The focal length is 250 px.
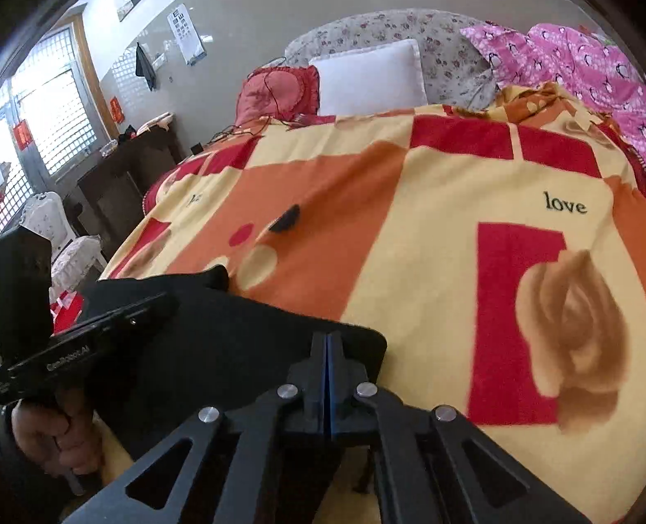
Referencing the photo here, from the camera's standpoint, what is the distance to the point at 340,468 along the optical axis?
0.092m

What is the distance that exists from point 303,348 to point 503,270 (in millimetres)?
144

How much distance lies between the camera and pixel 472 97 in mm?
624

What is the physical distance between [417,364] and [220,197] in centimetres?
33.2

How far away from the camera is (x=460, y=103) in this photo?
2.129 ft

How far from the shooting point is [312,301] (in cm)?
17.5

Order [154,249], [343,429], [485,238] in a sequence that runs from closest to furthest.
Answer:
[343,429], [485,238], [154,249]

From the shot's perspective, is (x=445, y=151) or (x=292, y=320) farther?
(x=445, y=151)

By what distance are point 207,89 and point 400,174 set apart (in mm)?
1739

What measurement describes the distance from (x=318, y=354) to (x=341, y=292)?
76 millimetres

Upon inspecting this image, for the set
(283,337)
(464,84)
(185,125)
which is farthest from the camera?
(185,125)

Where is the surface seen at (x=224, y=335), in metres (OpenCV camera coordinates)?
(-0.062, 0.045, 0.145)

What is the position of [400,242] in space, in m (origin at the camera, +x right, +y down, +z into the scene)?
(0.061, -0.015, 0.193)

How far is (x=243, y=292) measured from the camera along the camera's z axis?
200 mm

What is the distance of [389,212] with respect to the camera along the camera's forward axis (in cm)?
22.2

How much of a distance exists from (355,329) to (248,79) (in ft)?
3.791

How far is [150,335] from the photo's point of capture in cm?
14.8

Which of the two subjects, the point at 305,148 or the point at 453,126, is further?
the point at 305,148

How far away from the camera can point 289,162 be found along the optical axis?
0.318 meters

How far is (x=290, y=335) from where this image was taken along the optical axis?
0.138m

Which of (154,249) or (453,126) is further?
(154,249)

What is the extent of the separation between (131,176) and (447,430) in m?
2.853

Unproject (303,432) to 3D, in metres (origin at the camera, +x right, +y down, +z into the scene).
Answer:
(-0.006, 0.049, 0.062)
